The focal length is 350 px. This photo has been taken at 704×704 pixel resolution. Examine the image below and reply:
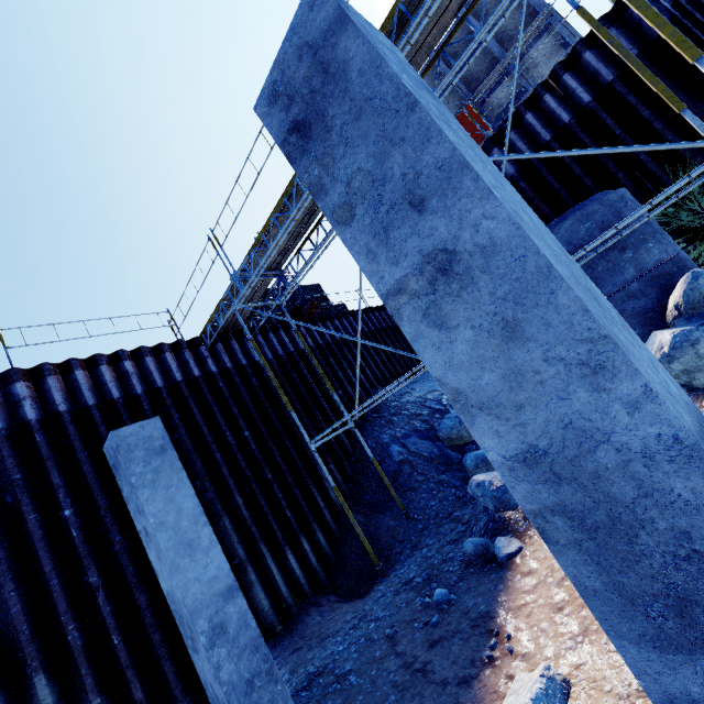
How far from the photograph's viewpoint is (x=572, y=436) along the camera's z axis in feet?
3.98

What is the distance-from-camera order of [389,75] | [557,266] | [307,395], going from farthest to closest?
[307,395]
[389,75]
[557,266]

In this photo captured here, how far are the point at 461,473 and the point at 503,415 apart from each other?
8793 mm

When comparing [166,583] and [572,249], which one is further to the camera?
[572,249]

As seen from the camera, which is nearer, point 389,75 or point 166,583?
point 389,75

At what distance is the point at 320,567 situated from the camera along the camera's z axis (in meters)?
9.02

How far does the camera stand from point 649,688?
4.01 feet

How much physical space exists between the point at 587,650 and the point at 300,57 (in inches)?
195

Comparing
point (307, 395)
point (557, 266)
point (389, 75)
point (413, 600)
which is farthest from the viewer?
point (307, 395)

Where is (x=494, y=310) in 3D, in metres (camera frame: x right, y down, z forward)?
(0.52, -0.15, 1.29)

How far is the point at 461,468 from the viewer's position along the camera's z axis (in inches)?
375

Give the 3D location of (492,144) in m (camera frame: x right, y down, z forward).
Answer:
(3.82, -5.65, 9.59)

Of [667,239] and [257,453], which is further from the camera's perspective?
[257,453]

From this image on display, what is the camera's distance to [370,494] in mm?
10422

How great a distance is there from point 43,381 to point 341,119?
9079 mm

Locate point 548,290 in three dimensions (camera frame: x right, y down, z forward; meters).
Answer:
(0.65, -0.20, 1.17)

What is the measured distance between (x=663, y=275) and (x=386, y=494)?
8.05m

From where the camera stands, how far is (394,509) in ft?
30.9

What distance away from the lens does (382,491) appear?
10312 millimetres

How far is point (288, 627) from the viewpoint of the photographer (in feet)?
25.3

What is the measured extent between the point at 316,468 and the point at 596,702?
825 centimetres

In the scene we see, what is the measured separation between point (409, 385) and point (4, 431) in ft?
39.7

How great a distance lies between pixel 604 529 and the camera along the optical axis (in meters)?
1.21
